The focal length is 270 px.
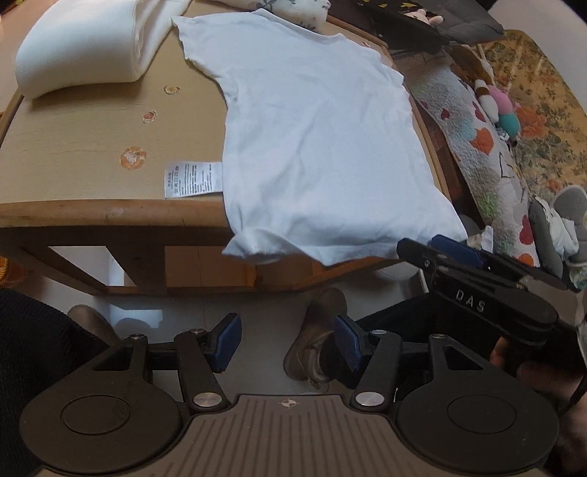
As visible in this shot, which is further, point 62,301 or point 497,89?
point 497,89

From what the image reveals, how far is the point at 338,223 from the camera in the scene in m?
0.205

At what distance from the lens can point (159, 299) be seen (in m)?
0.570

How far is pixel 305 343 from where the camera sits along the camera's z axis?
59.8 cm

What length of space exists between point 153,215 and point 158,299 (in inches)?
19.17

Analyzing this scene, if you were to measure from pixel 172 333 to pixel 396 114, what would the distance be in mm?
597

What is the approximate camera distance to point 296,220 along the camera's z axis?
18.8cm

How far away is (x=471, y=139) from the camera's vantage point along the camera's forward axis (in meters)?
0.733

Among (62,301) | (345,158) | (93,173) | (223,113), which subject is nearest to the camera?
(93,173)

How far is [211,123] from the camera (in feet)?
0.624

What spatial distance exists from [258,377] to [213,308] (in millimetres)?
202

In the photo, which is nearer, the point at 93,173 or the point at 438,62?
the point at 93,173

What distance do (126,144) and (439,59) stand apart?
1.179 metres

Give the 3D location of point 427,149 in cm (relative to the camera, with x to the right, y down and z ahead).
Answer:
(18.7, -14.3, 32.2)

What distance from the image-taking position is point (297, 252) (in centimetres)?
18.8

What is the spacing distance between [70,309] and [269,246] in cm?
53.0

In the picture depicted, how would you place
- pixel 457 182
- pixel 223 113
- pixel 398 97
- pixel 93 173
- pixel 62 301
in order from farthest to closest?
pixel 457 182, pixel 62 301, pixel 398 97, pixel 223 113, pixel 93 173

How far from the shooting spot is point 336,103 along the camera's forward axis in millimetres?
254

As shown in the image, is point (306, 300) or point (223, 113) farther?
point (306, 300)

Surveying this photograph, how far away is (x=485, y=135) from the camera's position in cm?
70.6

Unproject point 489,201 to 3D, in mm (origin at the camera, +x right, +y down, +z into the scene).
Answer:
(665, -176, 726)

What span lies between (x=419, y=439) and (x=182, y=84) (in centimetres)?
26.2

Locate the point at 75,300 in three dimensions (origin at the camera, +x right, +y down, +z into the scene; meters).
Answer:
(-0.479, 0.101, 0.469)
